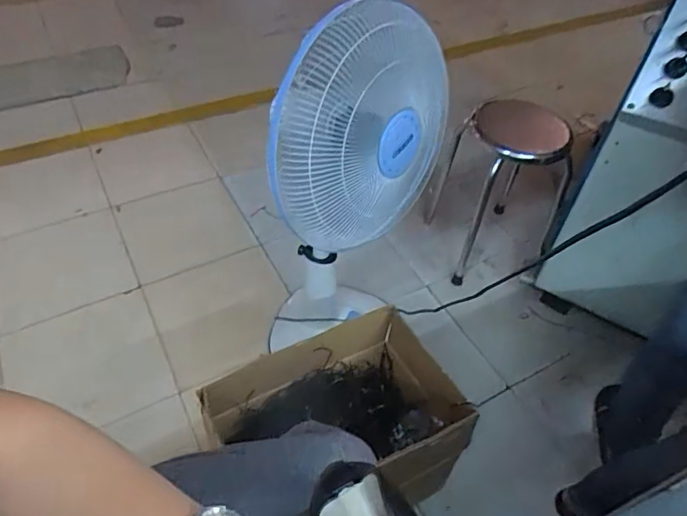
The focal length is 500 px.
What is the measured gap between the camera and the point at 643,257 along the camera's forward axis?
1.287 metres

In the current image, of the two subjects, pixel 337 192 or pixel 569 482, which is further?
pixel 569 482

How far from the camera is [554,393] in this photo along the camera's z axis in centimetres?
140.9

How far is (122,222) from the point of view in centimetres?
179.8

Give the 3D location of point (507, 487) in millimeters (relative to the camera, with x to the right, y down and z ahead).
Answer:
(424, 594, 1300)

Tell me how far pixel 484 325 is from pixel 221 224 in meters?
0.992

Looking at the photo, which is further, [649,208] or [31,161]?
[31,161]

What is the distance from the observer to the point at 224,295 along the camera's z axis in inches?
63.60

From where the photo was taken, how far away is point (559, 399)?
1.395m

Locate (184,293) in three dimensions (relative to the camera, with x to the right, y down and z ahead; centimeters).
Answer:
(-51.0, 11.5, 160.8)

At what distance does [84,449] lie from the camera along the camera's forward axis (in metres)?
0.307

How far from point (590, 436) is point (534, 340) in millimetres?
310

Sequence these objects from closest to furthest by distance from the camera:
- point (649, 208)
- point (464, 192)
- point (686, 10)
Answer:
point (686, 10), point (649, 208), point (464, 192)

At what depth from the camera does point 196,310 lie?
1591 millimetres

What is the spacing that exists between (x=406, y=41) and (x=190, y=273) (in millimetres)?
1110

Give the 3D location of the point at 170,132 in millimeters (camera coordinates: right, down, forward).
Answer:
(-716, -519, 2071)

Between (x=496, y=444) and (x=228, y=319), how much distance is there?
865 millimetres

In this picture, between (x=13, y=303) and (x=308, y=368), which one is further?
(x=13, y=303)

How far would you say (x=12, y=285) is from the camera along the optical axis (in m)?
1.578

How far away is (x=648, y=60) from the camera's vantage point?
1.038 meters

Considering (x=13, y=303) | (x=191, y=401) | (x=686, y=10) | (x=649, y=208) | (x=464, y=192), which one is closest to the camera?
(x=686, y=10)

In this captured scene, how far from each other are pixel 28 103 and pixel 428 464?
8.029 feet

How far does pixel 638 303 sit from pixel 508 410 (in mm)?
451
